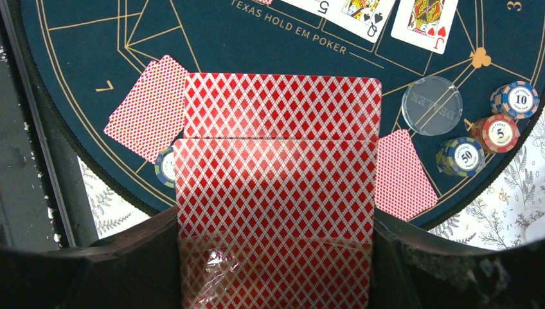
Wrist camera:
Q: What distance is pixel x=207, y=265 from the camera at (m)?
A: About 0.090 metres from the camera.
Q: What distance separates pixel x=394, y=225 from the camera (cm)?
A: Somewhere near 8.9 centimetres.
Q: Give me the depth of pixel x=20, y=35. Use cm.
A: Pixel x=20, y=35 sits about 27.6 centimetres away.
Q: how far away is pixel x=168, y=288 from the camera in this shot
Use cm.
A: 8.4 centimetres from the camera.
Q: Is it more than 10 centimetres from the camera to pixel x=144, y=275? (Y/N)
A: N.
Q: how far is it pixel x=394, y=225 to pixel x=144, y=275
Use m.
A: I'd say 0.075 metres.
